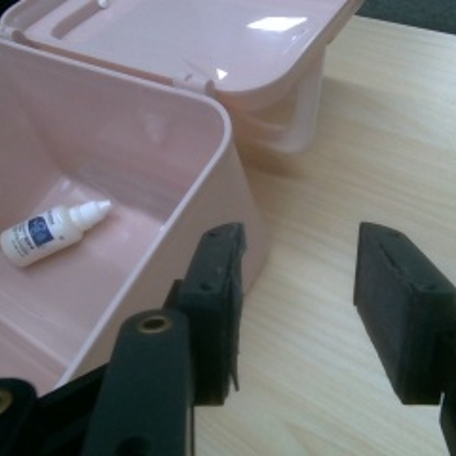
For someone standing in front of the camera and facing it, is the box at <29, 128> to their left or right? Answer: right
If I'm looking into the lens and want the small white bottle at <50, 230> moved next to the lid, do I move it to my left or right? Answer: left
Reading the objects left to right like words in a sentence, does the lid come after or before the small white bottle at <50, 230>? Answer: after
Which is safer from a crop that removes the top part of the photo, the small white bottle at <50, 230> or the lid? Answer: the small white bottle
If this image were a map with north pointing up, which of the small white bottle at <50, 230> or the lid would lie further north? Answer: the lid
